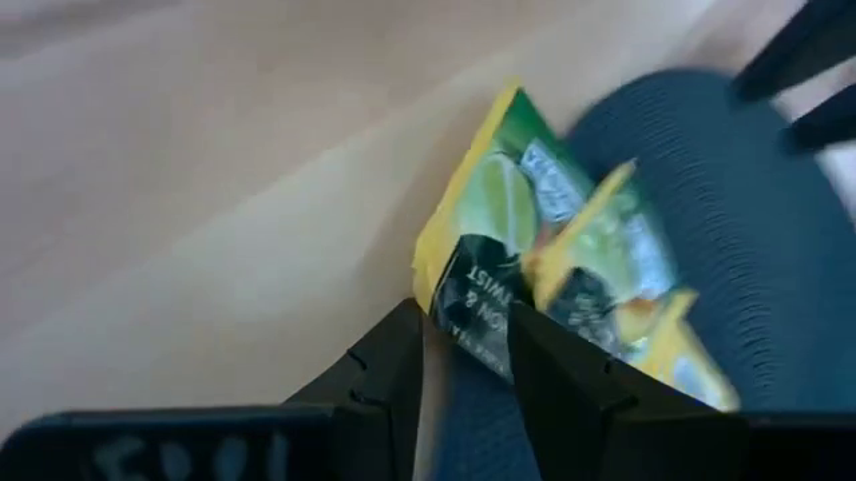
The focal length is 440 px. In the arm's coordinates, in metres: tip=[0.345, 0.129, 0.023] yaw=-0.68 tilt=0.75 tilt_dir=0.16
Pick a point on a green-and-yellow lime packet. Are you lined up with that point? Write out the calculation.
Green-and-yellow lime packet: at (494, 230)
Spot straight below the gripper: (471, 319)
Error right in the image ≈ 0.007 m
Error up in the image ≈ 0.023 m
Image right, in the arm's axes = (cos(yaw), sin(yaw)) = (cos(-0.68), sin(-0.68)) = (0.778, -0.629)
Image up, in the arm's axes = (-sin(yaw), cos(yaw)) = (0.629, 0.778)
Move = error right * image right + error up * image up = 0.007 * (0.778, -0.629) + 0.023 * (0.629, 0.778) = (0.020, 0.013) m
Target = tip + move = (0.345, 0.129) + (0.020, 0.013) = (0.365, 0.142) m
Distance to move = sqrt(0.020^2 + 0.013^2) = 0.024 m
Lined up (within 0.02 m)? 0.024 >= 0.02, so no
